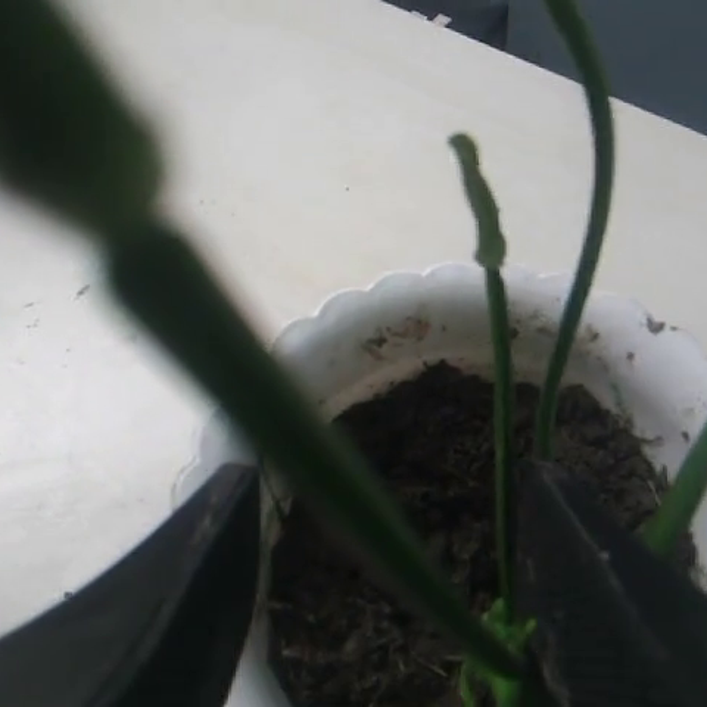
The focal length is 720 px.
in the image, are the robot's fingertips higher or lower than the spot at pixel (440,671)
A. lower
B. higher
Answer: B.
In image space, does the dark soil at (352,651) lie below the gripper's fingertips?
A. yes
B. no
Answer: A.
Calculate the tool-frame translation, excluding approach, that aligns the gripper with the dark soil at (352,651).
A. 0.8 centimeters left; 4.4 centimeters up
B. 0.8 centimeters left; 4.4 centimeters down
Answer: B.
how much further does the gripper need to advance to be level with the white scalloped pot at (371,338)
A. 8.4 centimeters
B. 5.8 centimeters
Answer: B.
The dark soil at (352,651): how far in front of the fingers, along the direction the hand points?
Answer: 1.6 centimeters
